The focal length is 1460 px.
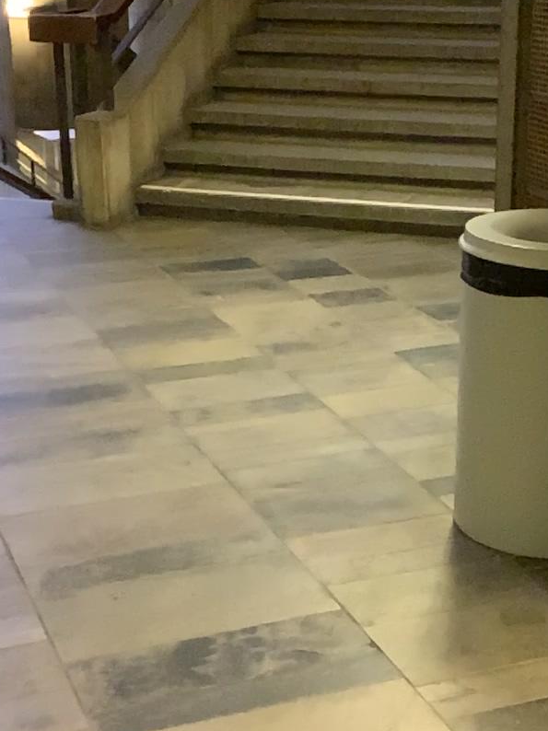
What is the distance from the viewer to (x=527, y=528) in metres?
3.32

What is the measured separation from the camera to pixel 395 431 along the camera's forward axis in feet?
13.5

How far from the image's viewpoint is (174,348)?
4.82m

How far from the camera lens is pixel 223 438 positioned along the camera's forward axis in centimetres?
405

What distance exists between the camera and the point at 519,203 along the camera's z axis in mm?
4136

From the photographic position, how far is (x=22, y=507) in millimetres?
3611
